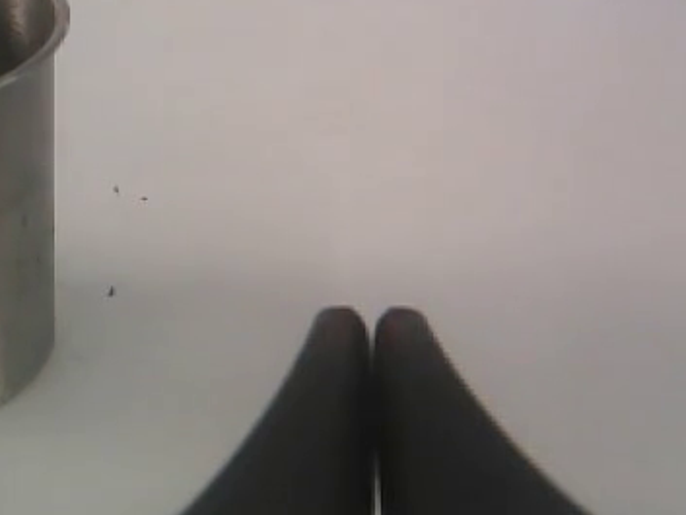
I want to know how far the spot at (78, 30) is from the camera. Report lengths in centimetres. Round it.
Its depth is about 50 cm.
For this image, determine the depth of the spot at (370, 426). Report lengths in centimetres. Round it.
The spot at (370, 426) sits about 10 cm away.
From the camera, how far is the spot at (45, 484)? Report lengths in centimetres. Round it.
About 30 cm from the camera.
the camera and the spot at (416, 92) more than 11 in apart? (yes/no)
Yes.
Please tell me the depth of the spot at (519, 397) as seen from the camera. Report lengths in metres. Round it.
It's roughly 0.33 m from the lens.
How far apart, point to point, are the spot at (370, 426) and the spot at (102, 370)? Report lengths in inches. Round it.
The distance is about 10 in.
